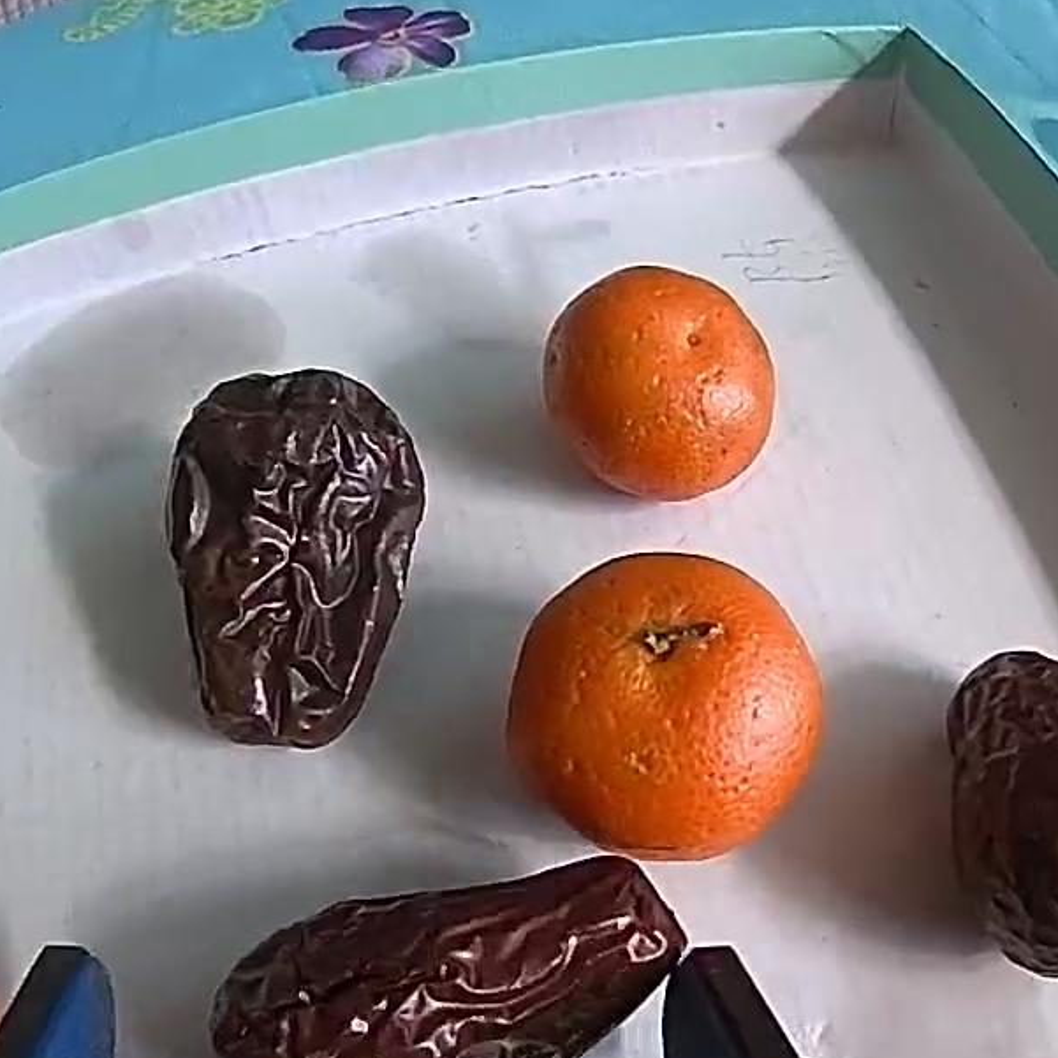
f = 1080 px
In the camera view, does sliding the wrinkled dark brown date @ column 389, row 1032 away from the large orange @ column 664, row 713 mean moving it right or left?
Left
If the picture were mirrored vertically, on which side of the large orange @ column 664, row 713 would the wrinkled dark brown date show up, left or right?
Left
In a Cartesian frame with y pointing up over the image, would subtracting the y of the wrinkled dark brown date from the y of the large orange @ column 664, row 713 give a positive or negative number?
Positive
